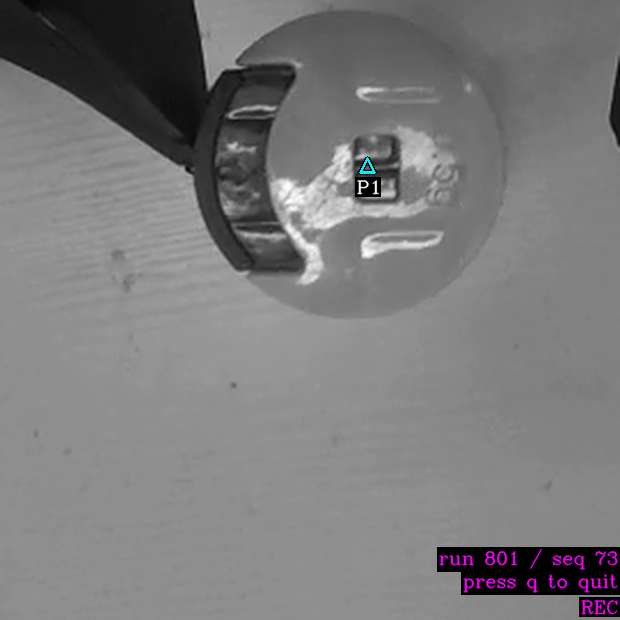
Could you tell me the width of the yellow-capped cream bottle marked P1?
Around 4.7 cm across.
